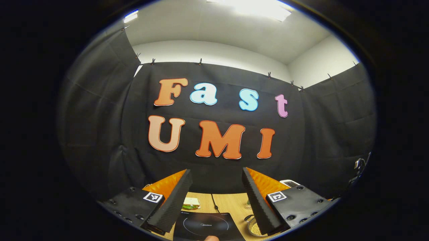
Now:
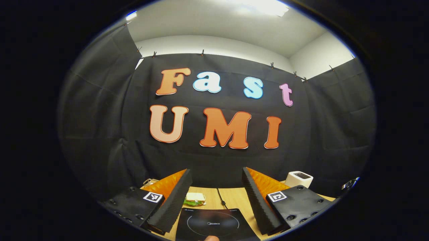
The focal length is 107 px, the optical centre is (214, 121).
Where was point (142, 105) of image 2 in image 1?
[140, 114]
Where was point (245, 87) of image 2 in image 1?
[240, 100]
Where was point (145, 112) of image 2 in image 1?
[144, 121]
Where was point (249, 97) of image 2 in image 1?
[244, 110]
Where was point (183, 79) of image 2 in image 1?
[180, 90]
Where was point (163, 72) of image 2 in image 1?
[161, 82]
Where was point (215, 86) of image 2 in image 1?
[211, 98]
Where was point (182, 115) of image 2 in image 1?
[179, 127]
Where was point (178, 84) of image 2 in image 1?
[175, 95]
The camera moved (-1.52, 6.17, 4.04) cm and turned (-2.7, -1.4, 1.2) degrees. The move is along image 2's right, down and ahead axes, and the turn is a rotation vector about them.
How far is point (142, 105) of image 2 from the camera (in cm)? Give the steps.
Same point in image 1: (140, 114)
Lens distortion: too large to triangulate
Depth ≈ 73.1 cm
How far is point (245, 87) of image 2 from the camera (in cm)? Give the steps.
Same point in image 1: (240, 100)
Lens distortion: too large to triangulate
Depth ≈ 81.8 cm
